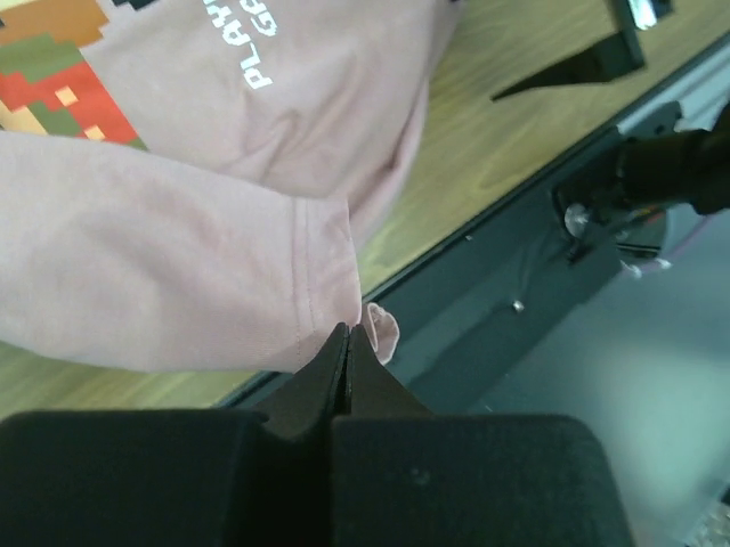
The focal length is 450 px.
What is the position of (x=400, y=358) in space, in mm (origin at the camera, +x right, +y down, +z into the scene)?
(24, 59, 330)

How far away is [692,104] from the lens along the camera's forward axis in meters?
0.474

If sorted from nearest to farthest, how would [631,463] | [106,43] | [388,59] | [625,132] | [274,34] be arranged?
1. [106,43]
2. [274,34]
3. [388,59]
4. [625,132]
5. [631,463]

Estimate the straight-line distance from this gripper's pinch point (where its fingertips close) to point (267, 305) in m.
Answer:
0.099

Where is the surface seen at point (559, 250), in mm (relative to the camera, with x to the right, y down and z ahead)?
(170, -26, 396)

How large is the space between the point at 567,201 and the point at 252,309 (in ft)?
0.967

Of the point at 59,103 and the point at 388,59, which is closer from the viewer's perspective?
the point at 59,103

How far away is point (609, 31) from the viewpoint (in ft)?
1.322

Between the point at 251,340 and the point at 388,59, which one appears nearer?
the point at 251,340

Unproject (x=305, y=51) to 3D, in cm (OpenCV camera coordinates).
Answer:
(-3.9, -14.1, 27.5)

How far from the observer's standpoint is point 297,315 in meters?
0.236

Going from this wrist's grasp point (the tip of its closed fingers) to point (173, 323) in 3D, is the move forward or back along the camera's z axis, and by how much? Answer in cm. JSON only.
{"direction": "forward", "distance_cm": 8.4}

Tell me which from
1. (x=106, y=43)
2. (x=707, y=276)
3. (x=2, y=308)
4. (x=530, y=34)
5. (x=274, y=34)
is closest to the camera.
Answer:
(x=2, y=308)

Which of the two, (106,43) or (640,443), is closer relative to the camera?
(106,43)

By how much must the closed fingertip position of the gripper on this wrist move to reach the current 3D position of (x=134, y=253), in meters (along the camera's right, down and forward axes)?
(-0.112, -0.032, 0.076)

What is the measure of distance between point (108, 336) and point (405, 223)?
19.8 cm

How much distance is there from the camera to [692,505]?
1.804 feet

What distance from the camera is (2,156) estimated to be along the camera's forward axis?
0.679 feet

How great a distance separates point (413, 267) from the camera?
0.330m

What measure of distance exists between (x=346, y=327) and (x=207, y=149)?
0.166 m

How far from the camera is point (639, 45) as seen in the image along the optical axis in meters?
0.204

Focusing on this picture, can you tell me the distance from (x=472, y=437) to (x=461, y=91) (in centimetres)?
34.3

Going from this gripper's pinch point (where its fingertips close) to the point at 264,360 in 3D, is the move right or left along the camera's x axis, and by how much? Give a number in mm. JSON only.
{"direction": "left", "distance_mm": 49}

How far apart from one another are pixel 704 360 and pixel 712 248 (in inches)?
5.27

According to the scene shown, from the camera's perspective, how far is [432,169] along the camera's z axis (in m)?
0.328

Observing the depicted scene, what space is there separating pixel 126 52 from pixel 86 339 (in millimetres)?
149

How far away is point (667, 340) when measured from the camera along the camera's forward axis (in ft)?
1.609
